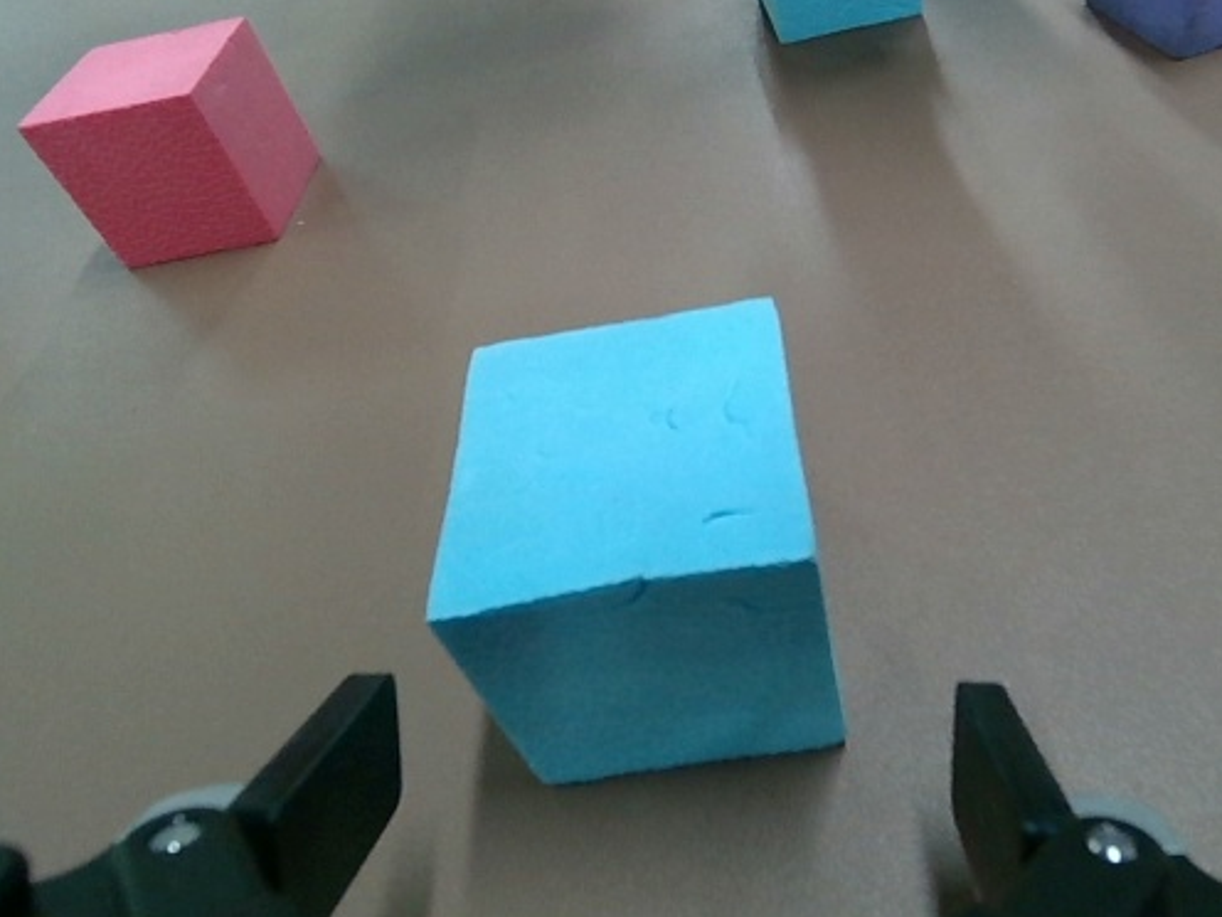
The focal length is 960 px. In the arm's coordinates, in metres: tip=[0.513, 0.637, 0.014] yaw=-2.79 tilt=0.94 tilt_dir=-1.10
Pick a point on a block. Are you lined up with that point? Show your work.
Block: at (631, 538)
Spot straight below the gripper: (685, 701)
Error right in the picture ≈ -0.001 m
Error up in the picture ≈ 0.009 m
Picture right, in the arm's axes = (cos(yaw), sin(yaw)) = (cos(-2.79), sin(-2.79)) = (-0.939, -0.344)
Picture up, in the arm's axes = (-sin(yaw), cos(yaw)) = (0.344, -0.939)
Move = error right × picture right + error up × picture up = -0.001 × (-0.939, -0.344) + 0.009 × (0.344, -0.939) = (0.004, -0.008) m
Goal = tip + move = (0.513, 0.637) + (0.004, -0.008) = (0.517, 0.629) m
Length of the move = √(0.004² + (-0.008)²) = 0.009 m
Lined up (within 0.02 m)? 0.009 < 0.02, so yes
